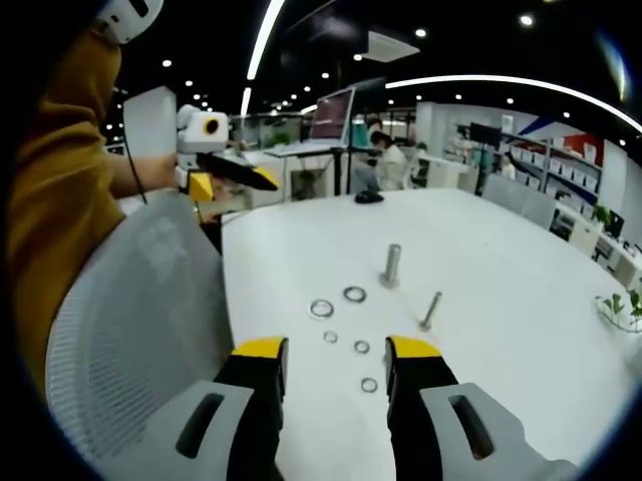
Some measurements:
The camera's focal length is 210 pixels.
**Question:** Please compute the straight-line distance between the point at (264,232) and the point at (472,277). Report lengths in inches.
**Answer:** 18.0

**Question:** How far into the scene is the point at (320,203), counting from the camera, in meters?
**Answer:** 0.665

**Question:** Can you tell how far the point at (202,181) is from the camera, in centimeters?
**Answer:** 22.8

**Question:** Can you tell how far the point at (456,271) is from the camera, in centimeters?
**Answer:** 35.3

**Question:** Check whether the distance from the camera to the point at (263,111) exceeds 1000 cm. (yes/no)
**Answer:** No

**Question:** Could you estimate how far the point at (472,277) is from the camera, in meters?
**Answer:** 0.333

